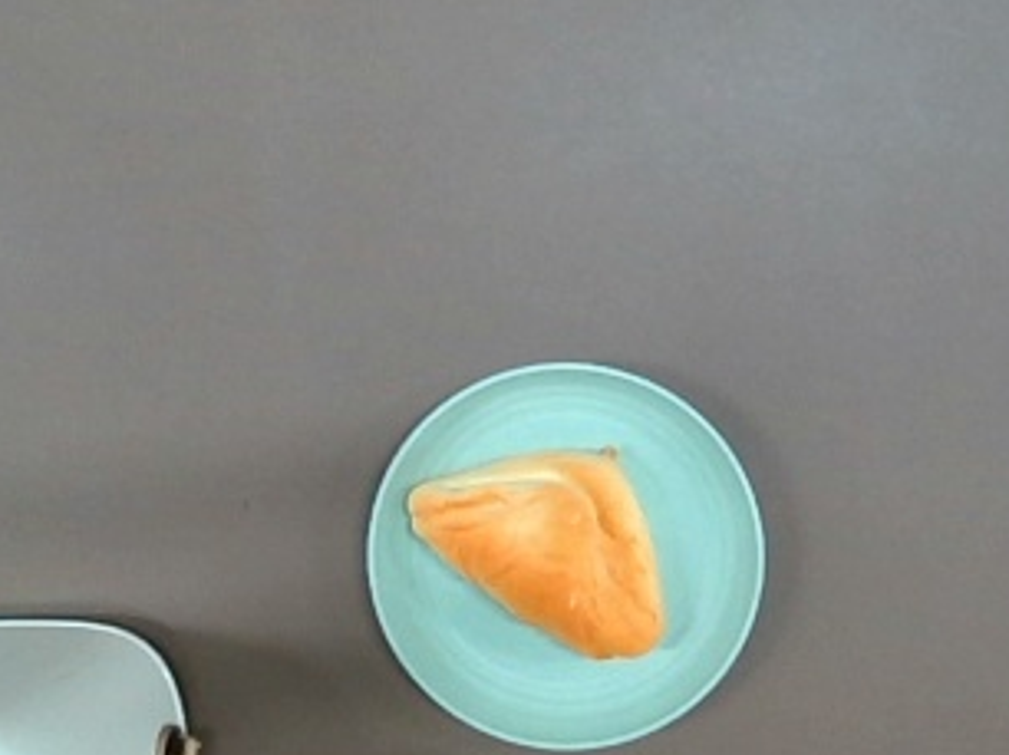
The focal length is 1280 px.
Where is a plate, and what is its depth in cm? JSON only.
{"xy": [489, 667], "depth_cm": 66.3}
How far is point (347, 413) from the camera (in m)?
0.661
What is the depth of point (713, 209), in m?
0.647
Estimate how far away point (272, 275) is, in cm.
65.5
